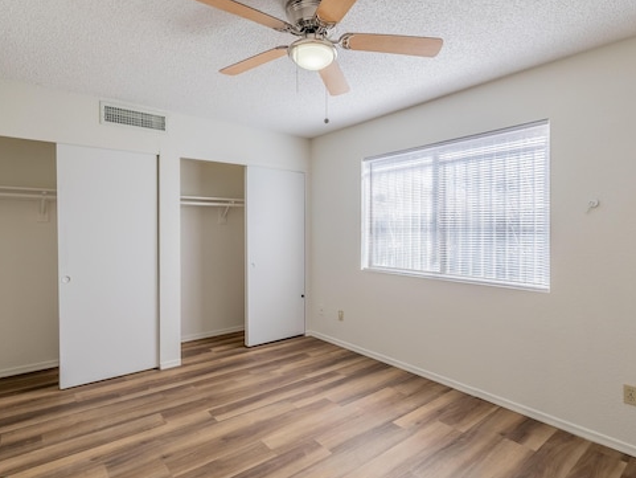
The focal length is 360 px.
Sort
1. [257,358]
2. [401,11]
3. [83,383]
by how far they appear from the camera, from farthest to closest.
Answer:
1. [257,358]
2. [83,383]
3. [401,11]

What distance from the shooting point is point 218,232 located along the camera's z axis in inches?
184

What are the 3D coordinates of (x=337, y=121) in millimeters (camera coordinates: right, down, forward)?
(214, -1258, 3884)

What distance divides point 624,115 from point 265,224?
10.9 ft

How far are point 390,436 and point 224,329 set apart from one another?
9.67ft

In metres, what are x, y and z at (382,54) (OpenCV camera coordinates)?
(0.44, -1.23, 2.44)

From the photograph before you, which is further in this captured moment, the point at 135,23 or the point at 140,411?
the point at 140,411

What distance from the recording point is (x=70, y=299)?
311cm

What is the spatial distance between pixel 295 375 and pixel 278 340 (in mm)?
1073

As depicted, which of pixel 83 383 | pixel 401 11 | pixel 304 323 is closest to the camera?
pixel 401 11

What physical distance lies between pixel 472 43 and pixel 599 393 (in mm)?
2374

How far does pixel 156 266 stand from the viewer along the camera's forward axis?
11.7ft

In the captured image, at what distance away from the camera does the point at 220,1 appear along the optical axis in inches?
59.2

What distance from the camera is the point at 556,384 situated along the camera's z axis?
248cm

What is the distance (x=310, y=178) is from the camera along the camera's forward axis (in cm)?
468

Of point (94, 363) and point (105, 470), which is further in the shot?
point (94, 363)

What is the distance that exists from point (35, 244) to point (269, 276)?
2.32 meters

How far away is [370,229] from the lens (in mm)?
3994

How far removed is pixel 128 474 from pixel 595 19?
142 inches

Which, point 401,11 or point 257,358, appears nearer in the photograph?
point 401,11

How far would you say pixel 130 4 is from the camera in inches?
75.6

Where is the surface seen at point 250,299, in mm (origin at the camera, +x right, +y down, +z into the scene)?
(-779, 706, 4185)

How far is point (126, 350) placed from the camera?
133 inches
